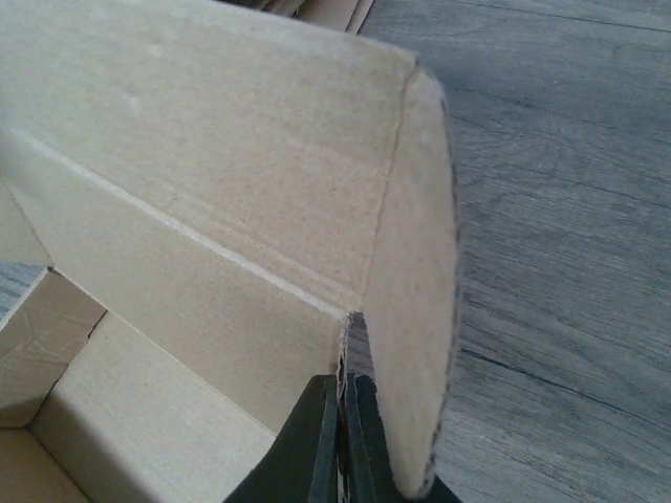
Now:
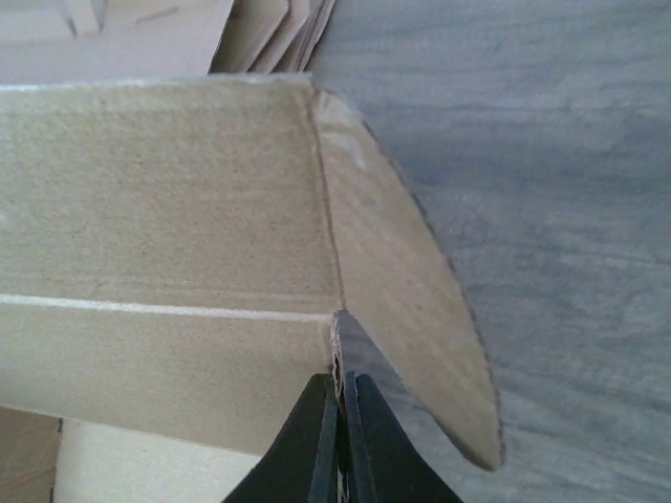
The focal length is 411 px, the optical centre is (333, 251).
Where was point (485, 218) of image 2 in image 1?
[585, 156]
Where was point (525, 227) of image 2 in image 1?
[631, 175]
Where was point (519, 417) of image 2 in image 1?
[580, 381]
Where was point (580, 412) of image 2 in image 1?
[653, 389]
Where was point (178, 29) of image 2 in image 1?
out of view
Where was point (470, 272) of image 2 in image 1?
[554, 215]
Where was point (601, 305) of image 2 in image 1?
out of view
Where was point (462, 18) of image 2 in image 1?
out of view
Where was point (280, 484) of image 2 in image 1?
on the gripper
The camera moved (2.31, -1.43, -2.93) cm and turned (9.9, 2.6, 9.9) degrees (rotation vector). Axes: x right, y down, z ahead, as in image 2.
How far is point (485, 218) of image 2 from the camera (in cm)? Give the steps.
Same point in image 1: (585, 156)
Lens distortion: small
With the camera's turn undone = (585, 156) rotated by (-9.9, -2.6, -9.9) degrees = (540, 192)
Shift in x = 540 - 485 = 55 px
Pixels from centre = 540 - 333 = 207 px
Depth = (focal length × move right - pixels from centre × move ahead) / shift = (411 × 2.31 - 207 × (-2.93)) / 55 = (949.41 - (-606.51)) / 55 = 1555.92 / 55 = 28.3 cm
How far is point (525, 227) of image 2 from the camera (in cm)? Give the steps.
Same point in image 1: (631, 175)
Lens distortion: small
With the camera's turn undone = (631, 175) rotated by (-9.9, -2.6, -9.9) degrees = (586, 202)
Shift in x = 586 - 525 = 61 px
Pixels from centre = 586 - 333 = 253 px
Depth = (focal length × move right - pixels from centre × move ahead) / shift = (411 × 2.31 - 253 × (-2.93)) / 61 = (949.41 - (-741.29)) / 61 = 1690.7 / 61 = 27.7 cm
